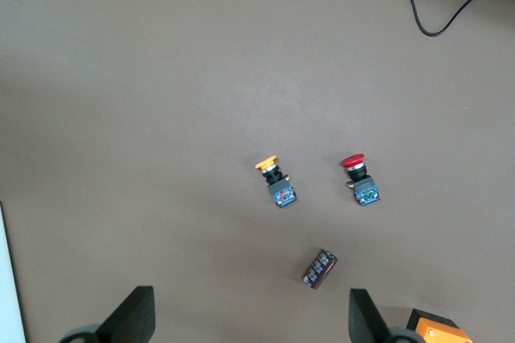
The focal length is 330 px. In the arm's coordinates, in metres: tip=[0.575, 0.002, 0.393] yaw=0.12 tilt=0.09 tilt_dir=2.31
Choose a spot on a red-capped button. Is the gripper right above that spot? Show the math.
Red-capped button: at (355, 159)
Where the gripper would land: (279, 202)
Gap right in the picture ≈ 0.121 m
Gap up in the picture ≈ 0.067 m
Picture right, in the arm's axes = (cos(yaw), sin(yaw)) = (cos(0.12), sin(0.12)) = (0.993, 0.120)
Picture up, in the arm's axes = (-sin(yaw), cos(yaw)) = (-0.120, 0.993)
Move = gap right · picture right + gap up · picture up = 0.121 · (0.993, 0.120) + 0.067 · (-0.120, 0.993) = (0.112, 0.081) m
Goal = tip + move = (0.575, 0.002) + (0.112, 0.081) = (0.687, 0.083) m
Distance to move = √(0.112² + 0.081²) = 0.138 m
Lined up (within 0.02 m)? 0.138 ≥ 0.02, so no
